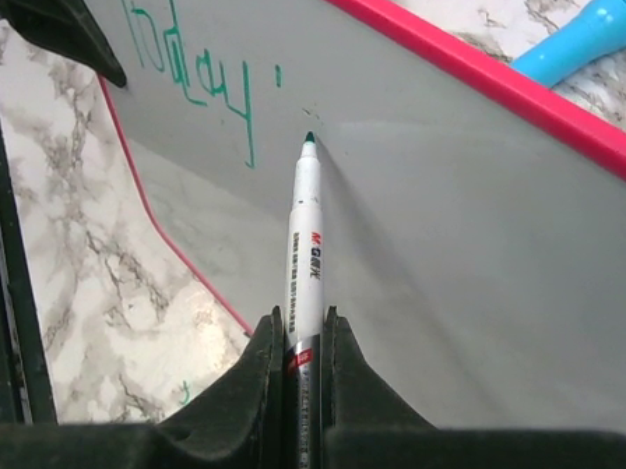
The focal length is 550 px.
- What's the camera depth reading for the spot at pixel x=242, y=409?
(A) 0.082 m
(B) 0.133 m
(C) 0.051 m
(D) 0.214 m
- A
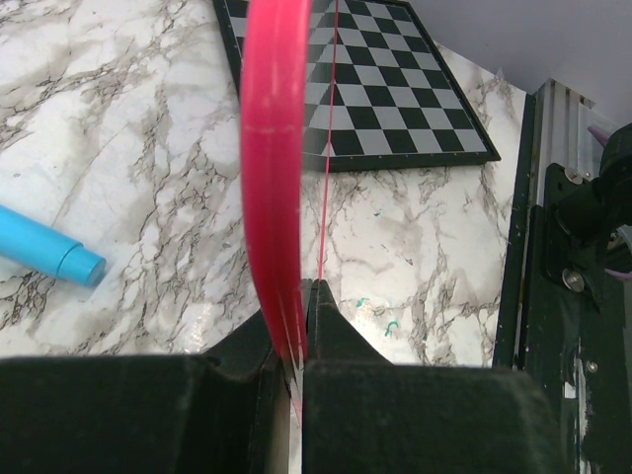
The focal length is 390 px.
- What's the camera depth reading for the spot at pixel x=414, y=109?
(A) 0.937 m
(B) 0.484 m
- B
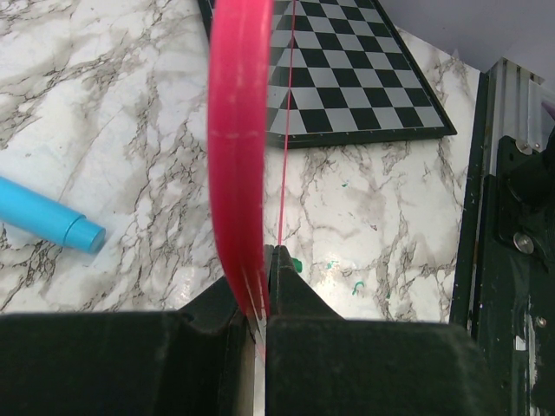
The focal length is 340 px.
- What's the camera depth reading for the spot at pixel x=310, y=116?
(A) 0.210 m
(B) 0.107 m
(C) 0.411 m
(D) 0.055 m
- C
